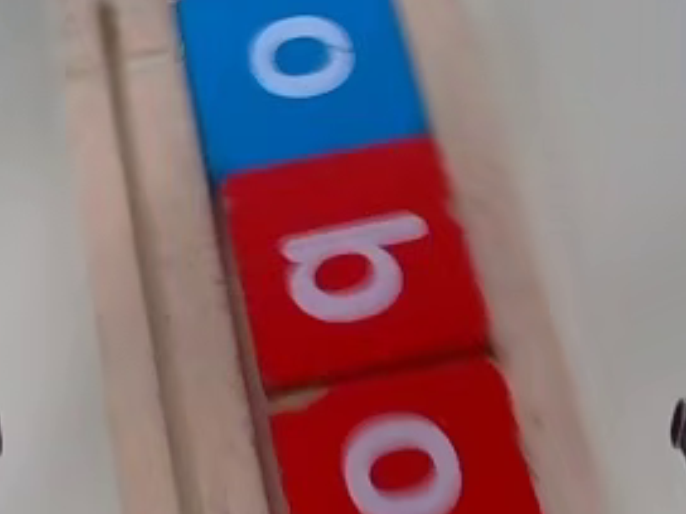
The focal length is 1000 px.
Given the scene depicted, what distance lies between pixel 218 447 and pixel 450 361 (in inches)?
1.19

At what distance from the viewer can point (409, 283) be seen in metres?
0.123

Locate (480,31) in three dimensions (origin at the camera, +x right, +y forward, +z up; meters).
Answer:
(0.021, 0.158, 0.034)

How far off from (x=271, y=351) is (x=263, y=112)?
34 millimetres

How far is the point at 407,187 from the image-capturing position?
0.129 meters

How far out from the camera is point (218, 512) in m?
0.117

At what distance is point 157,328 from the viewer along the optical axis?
12.8 cm

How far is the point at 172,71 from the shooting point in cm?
14.4

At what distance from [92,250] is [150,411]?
0.025m

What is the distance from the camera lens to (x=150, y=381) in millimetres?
125

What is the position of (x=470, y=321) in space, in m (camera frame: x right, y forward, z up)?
(0.015, 0.121, -0.008)

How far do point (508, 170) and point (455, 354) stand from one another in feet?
0.128

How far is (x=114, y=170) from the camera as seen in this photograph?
139 mm

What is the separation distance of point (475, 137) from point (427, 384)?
0.046 metres

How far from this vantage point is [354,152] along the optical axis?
0.430 ft

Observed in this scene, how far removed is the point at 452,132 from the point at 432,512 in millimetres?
60

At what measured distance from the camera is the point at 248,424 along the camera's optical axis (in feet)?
0.400

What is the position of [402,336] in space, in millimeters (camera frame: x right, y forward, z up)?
(7, 119, -10)
